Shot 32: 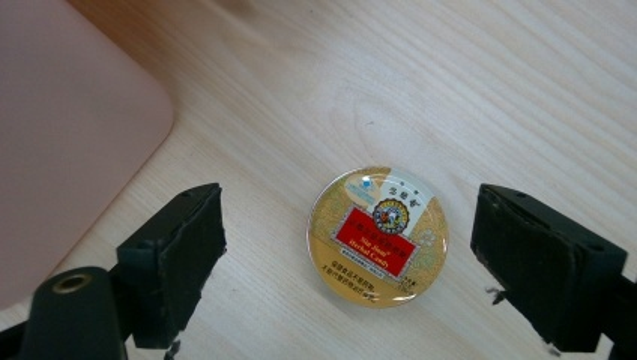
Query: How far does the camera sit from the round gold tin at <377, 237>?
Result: 0.161 metres or so.
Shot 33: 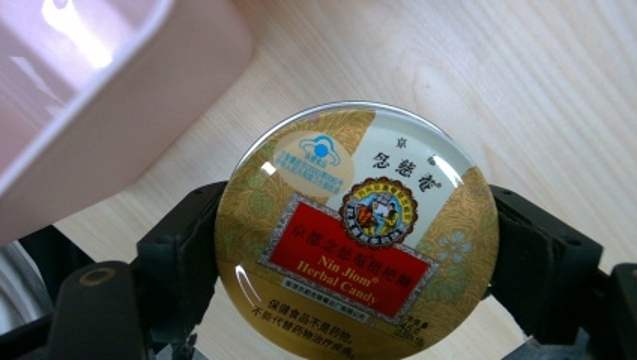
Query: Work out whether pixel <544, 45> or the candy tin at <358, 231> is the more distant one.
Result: Pixel <544, 45> lies farther out.
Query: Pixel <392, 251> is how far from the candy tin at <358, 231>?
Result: Approximately 0.009 metres.
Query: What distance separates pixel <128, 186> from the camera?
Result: Around 0.223 metres.
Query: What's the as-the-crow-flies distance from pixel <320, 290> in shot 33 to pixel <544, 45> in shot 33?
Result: Somewhere around 0.222 metres.
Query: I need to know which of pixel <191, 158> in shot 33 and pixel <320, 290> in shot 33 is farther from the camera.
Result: Pixel <191, 158> in shot 33.
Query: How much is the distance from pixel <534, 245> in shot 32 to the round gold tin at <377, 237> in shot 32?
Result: Estimated: 0.091 metres.
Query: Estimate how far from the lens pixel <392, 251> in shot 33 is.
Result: Roughly 0.069 metres from the viewpoint.
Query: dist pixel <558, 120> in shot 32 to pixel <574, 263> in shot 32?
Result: Roughly 0.166 metres.
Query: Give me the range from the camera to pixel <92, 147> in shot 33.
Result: Close to 0.116 metres.
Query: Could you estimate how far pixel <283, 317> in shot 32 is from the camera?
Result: Roughly 0.181 metres.
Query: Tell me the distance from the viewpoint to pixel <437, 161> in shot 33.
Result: It's 0.065 metres away.
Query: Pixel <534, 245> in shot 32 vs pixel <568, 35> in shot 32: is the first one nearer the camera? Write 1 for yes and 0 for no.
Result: 1
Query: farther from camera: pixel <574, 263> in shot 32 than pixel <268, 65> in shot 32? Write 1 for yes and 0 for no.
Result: 0
